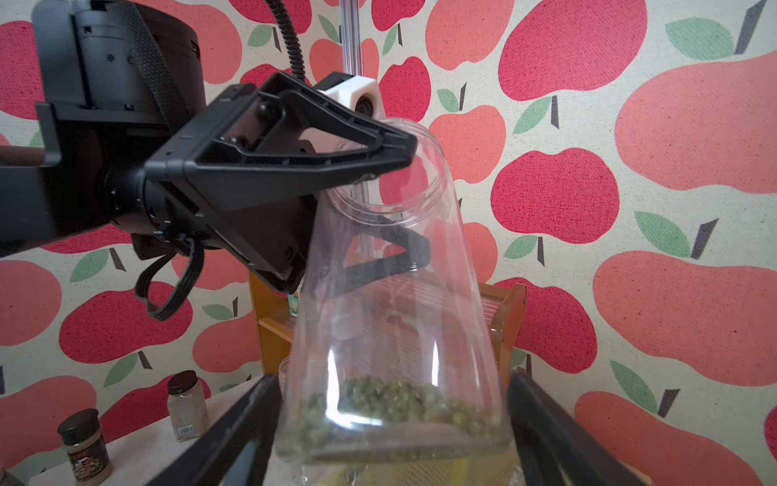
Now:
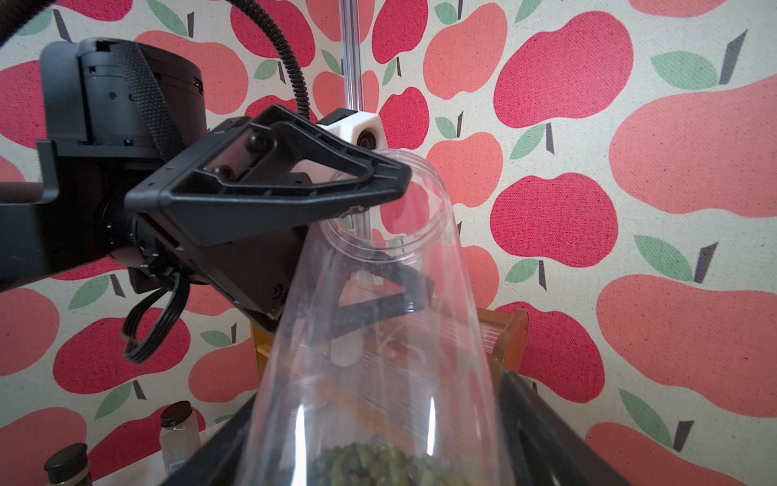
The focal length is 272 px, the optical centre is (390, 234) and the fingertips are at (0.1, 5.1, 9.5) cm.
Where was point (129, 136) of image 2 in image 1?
[129, 100]
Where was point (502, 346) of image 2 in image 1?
[500, 318]
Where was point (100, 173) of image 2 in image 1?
[100, 139]
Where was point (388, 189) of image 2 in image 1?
[397, 158]
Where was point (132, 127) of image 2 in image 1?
[131, 92]
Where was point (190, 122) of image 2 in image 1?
[190, 88]
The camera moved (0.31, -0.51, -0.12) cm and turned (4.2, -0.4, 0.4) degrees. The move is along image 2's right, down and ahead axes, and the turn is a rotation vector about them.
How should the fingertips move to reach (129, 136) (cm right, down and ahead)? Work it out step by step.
Same point in image 1: (129, 100)
Lens distortion: small, but non-square pixels can throw off triangulation
Depth by eye ≈ 13.5 cm
Right of the camera ≈ -13.0 cm
Down from the camera ≈ -4.6 cm
From the fingertips = (right, down, depth) − fingertips = (-13.0, -4.6, 13.5) − (0.1, 5.1, 9.5) = (-13.1, -9.7, 4.0) cm
Would the fingertips close on that exact spot? no
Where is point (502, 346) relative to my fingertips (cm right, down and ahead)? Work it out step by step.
Same point in image 1: (500, 318)
Lens distortion: small
With the camera's turn undone = (500, 318) rotated by (-4.2, 0.4, -0.4) degrees = (506, 340)
Shift in y = 340 − 346 = -6 px, too small to triangulate
Depth by eye ≈ 25.1 cm
Right of the camera ≈ 10.3 cm
Down from the camera ≈ 9.7 cm
From the fingertips = (right, down, depth) − fingertips = (10.3, 9.7, 25.1) − (0.1, 5.1, 9.5) = (10.2, 4.6, 15.6) cm
Would the fingertips close on that exact spot? no
